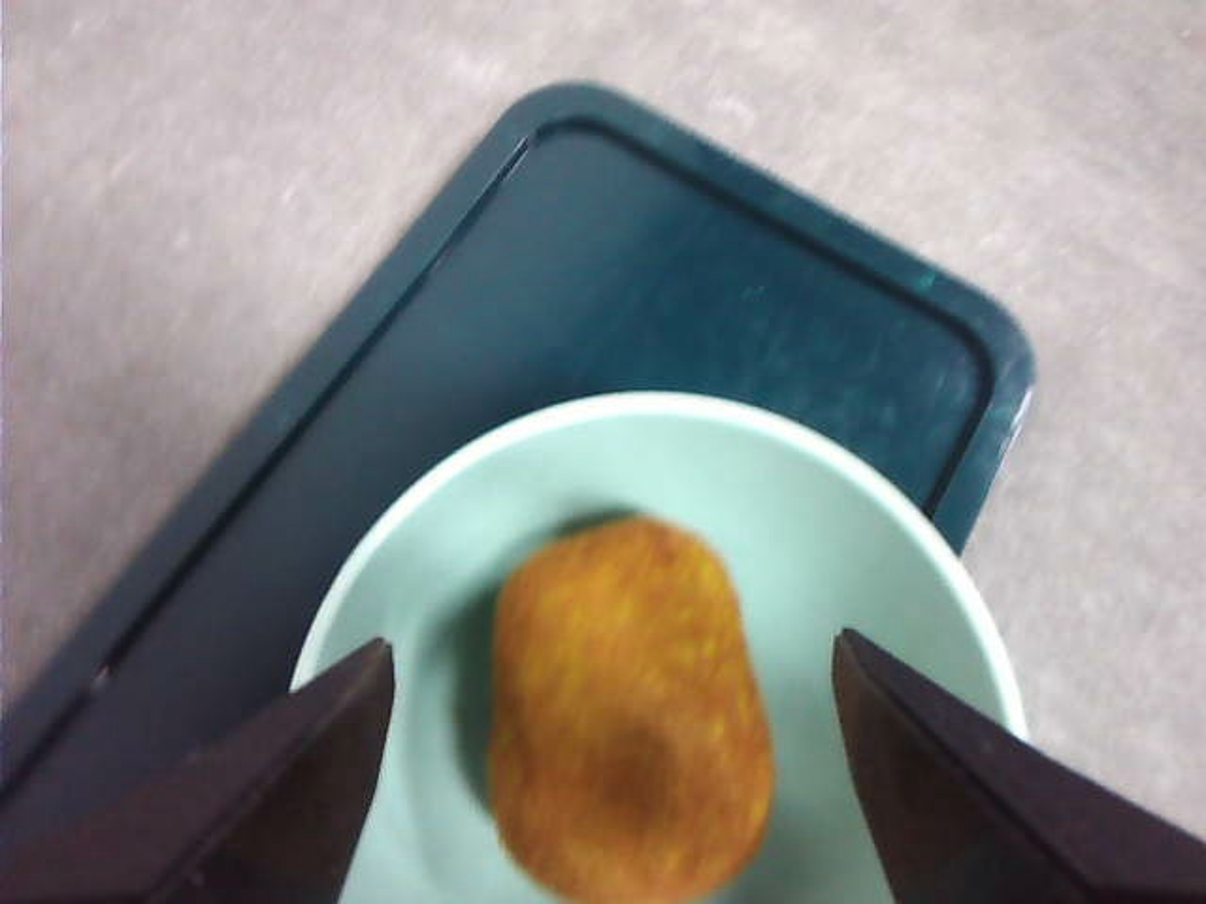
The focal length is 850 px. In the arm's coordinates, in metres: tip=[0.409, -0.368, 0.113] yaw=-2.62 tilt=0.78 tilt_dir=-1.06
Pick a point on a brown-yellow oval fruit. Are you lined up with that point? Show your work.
Brown-yellow oval fruit: at (630, 735)
Where the gripper would land, going straight down: (621, 692)
Error right in the picture ~ 0.001 m
Error up in the picture ~ -0.008 m
Picture right, in the arm's axes = (cos(yaw), sin(yaw)) = (cos(-2.62), sin(-2.62)) = (-0.867, -0.498)
Picture up, in the arm's axes = (-sin(yaw), cos(yaw)) = (0.498, -0.867)
Move = error right * picture right + error up * picture up = 0.001 * (-0.867, -0.498) + (-0.008) * (0.498, -0.867) = (-0.005, 0.006) m
Target = tip + move = (0.409, -0.368) + (-0.005, 0.006) = (0.404, -0.362) m
Length of the move = sqrt((-0.005)**2 + 0.006**2) = 0.008 m
Lined up (within 0.02 m)? 0.008 < 0.02, so yes
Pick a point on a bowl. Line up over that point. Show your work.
Bowl: at (826, 550)
Where the gripper would land, going straight down: (621, 692)
Error right in the picture ~ 0.042 m
Error up in the picture ~ 0.029 m
Picture right, in the arm's axes = (cos(yaw), sin(yaw)) = (cos(-2.62), sin(-2.62)) = (-0.867, -0.498)
Picture up, in the arm's axes = (-sin(yaw), cos(yaw)) = (0.498, -0.867)
Move = error right * picture right + error up * picture up = 0.042 * (-0.867, -0.498) + 0.029 * (0.498, -0.867) = (-0.022, -0.046) m
Target = tip + move = (0.409, -0.368) + (-0.022, -0.046) = (0.387, -0.414) m
Length of the move = sqrt((-0.022)**2 + (-0.046)**2) = 0.051 m
Already lined up (within 0.02 m)? 0.051 >= 0.02, so no
